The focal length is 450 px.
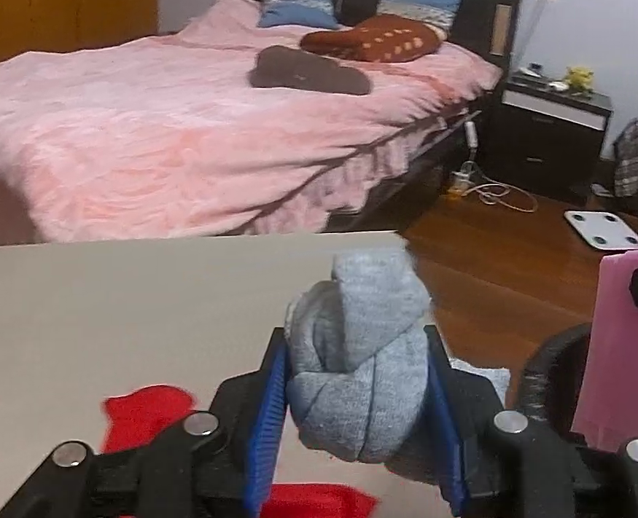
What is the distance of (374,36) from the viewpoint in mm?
1551

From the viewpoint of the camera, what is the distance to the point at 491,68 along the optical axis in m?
1.849

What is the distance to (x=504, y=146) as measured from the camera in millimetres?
1788

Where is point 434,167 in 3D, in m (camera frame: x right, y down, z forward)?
(0.400, -0.318, 1.497)

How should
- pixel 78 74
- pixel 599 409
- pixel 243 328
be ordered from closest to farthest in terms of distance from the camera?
pixel 599 409, pixel 243 328, pixel 78 74

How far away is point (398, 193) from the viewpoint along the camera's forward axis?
129.6 centimetres

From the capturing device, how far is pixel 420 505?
0.852 ft

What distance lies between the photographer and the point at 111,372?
343 millimetres

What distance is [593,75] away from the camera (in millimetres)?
1699

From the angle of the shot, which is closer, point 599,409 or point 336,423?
point 336,423

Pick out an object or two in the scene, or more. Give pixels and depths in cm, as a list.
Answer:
- grey sock (362,369): 9.3 cm

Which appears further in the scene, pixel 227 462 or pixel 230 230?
pixel 230 230

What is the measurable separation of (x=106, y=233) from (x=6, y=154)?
327 millimetres

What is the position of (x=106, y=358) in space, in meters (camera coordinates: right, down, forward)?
(-0.187, 0.089, 0.355)

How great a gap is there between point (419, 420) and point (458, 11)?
222.1 cm

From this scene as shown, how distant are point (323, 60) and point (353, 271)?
3.983 feet

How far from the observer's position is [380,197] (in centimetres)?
116.5

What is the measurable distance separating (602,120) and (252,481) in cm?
191.3
